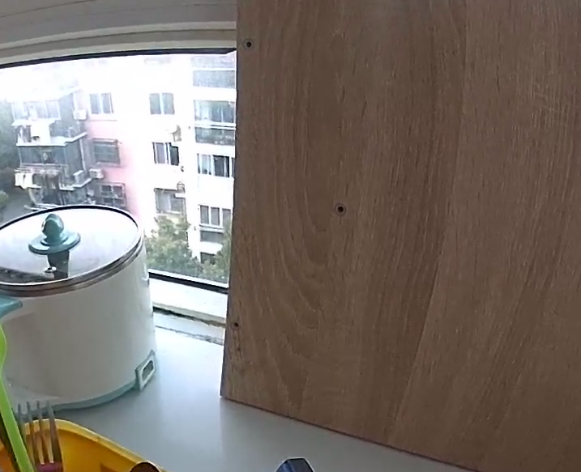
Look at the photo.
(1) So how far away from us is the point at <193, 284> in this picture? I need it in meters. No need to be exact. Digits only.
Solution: 0.61
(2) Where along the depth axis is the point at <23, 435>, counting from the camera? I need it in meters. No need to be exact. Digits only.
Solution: 0.23
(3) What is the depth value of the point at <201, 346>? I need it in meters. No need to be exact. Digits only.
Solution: 0.54
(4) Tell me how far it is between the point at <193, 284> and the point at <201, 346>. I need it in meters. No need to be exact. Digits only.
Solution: 0.10
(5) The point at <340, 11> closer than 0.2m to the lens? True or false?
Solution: false
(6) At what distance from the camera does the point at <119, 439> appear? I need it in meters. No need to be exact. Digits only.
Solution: 0.41
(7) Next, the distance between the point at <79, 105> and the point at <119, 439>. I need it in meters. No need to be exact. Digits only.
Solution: 0.39
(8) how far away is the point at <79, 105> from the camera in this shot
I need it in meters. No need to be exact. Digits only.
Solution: 0.55
